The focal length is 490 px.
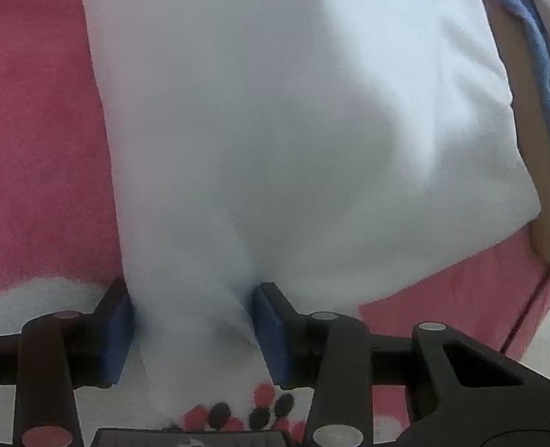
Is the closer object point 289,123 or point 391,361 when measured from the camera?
point 391,361

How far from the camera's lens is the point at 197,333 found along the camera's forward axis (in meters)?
0.15

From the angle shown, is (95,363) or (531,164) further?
(531,164)

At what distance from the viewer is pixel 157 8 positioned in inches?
5.44

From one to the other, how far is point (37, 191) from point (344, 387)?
0.335 ft

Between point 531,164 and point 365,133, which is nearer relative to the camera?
point 365,133

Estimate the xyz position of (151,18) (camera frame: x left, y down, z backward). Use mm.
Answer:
(37, -63, -138)

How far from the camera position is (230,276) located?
0.15 meters

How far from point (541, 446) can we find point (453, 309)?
24.2 cm

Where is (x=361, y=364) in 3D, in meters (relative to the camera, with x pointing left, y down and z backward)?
(-0.016, 0.026, -0.087)

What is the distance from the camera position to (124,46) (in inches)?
5.49

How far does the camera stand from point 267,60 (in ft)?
0.51

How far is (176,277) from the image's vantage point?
0.14 m

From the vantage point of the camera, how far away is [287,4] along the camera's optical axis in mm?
157

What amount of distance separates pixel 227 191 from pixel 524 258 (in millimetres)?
331

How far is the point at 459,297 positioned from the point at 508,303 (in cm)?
9.3

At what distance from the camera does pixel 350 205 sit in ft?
0.58

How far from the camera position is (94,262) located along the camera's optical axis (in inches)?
5.57

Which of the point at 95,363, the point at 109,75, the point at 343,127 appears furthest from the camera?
the point at 343,127

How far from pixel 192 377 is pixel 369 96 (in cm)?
11.4

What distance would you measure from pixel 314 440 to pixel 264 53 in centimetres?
12.4

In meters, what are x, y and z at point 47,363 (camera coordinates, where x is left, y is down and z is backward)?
(0.039, 0.026, -0.078)

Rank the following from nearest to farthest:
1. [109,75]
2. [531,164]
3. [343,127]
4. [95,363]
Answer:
[95,363], [109,75], [343,127], [531,164]
